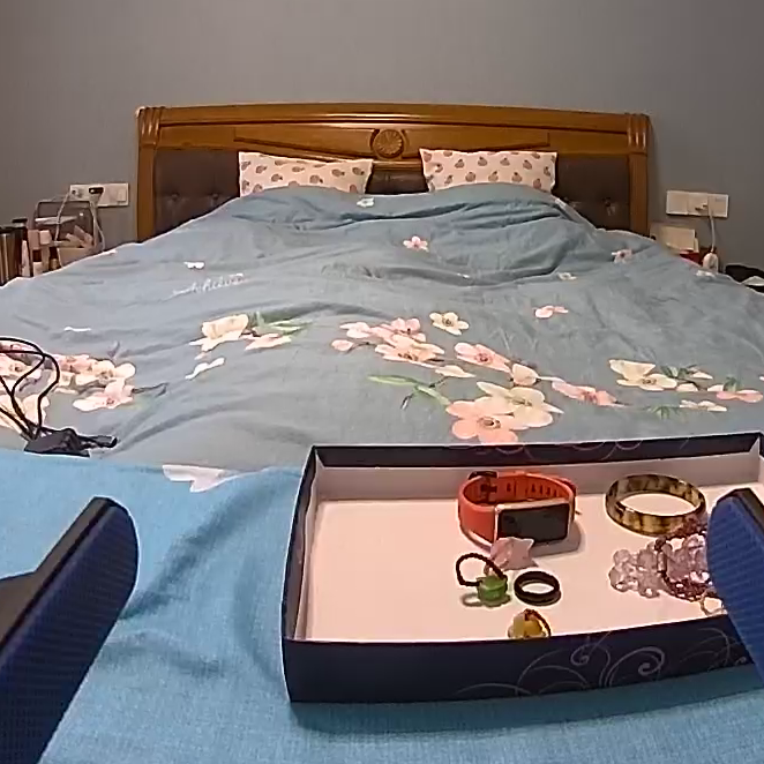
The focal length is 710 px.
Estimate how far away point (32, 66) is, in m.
2.36
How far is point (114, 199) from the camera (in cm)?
246.2
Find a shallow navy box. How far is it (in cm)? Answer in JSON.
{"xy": [383, 621], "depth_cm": 29.7}
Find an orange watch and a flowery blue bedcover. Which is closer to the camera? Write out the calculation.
Orange watch: at (530, 506), depth ≈ 35.7 cm
Flowery blue bedcover: at (326, 344), depth ≈ 83.6 cm
Compare the depths: 35.7 < 83.6
Answer: orange watch
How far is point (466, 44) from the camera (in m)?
2.37
